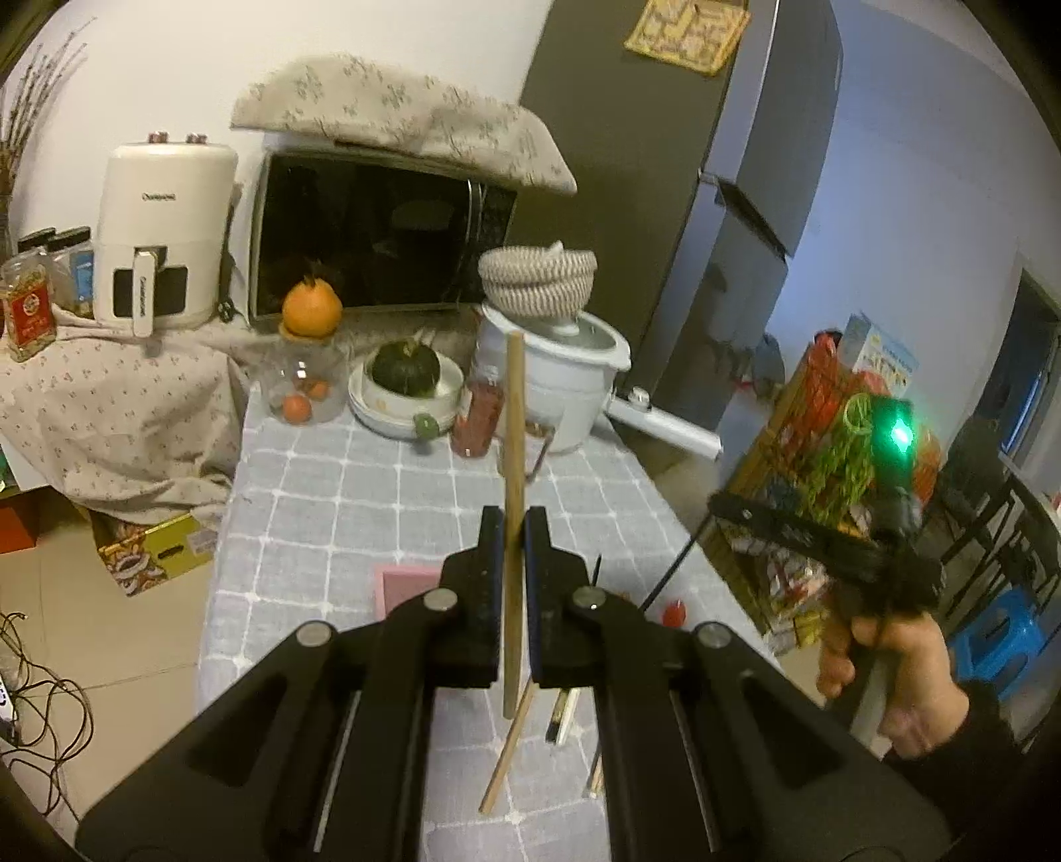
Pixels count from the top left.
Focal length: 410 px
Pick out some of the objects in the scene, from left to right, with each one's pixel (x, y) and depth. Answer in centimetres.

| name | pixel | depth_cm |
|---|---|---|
| orange fruit | [297, 409] | 50.5 |
| glass jar | [304, 380] | 50.9 |
| orange fruit | [312, 307] | 44.6 |
| black microwave oven | [384, 229] | 54.9 |
| white bowl | [388, 426] | 53.0 |
| pink plastic tray | [395, 584] | 27.6 |
| dark green pumpkin | [410, 368] | 54.3 |
| white bowl | [445, 398] | 55.0 |
| glass jar | [474, 427] | 54.3 |
| woven basket | [524, 282] | 52.2 |
| white electric pot | [571, 367] | 53.0 |
| gray refrigerator | [693, 200] | 60.5 |

